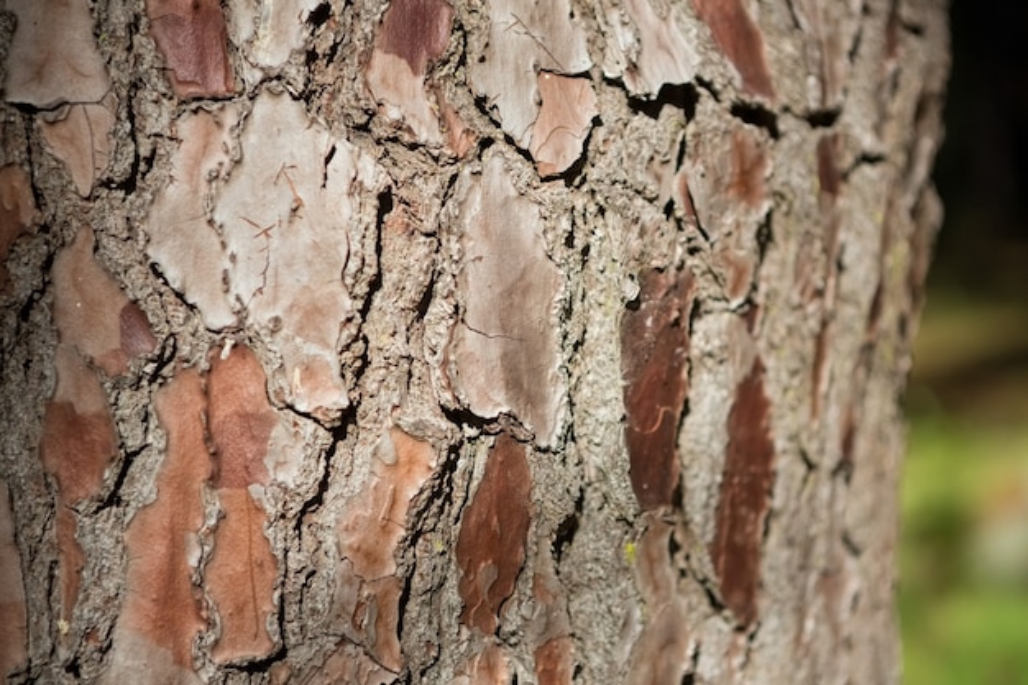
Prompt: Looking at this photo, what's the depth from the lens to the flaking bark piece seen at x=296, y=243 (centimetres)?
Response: 59.2 centimetres.

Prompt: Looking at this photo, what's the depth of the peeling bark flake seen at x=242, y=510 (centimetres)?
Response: 59.7 centimetres.

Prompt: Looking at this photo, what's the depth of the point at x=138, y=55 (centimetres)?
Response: 58.1 centimetres.

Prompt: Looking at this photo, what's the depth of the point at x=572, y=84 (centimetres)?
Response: 63.7 centimetres.

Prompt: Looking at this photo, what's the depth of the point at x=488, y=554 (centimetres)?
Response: 63.4 centimetres.

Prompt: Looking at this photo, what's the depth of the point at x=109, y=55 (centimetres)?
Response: 57.8 centimetres.

